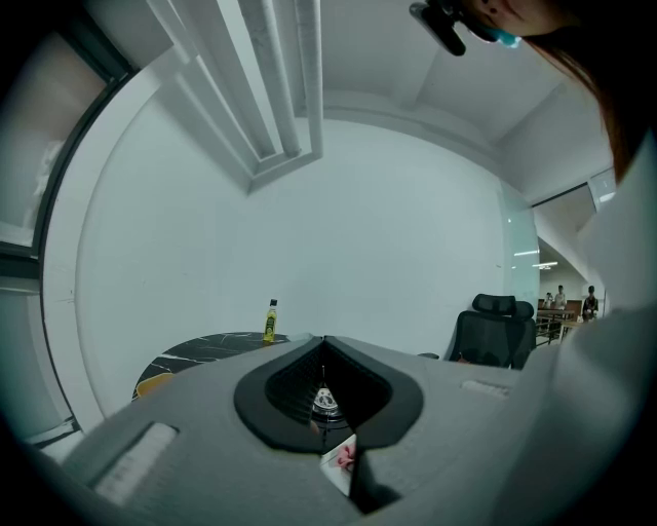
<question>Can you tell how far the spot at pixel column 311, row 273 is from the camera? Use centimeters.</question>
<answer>~106.1 centimeters.</answer>
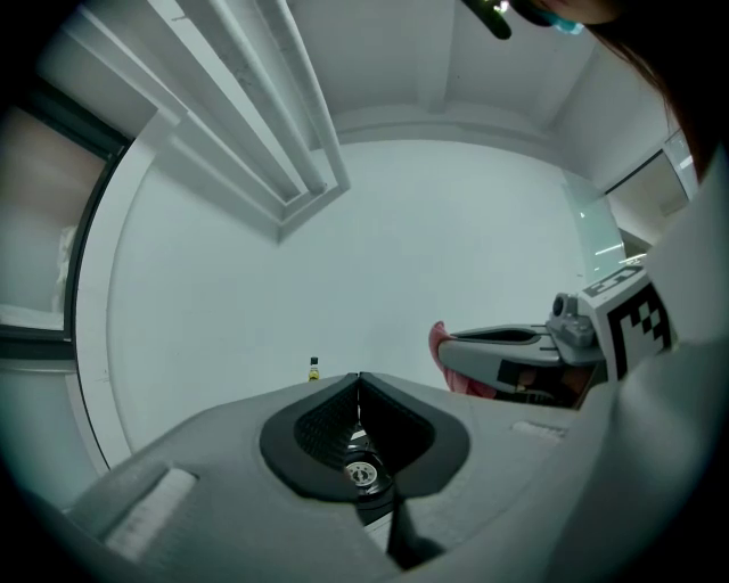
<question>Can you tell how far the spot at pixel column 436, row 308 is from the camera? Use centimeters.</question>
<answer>~96.3 centimeters.</answer>
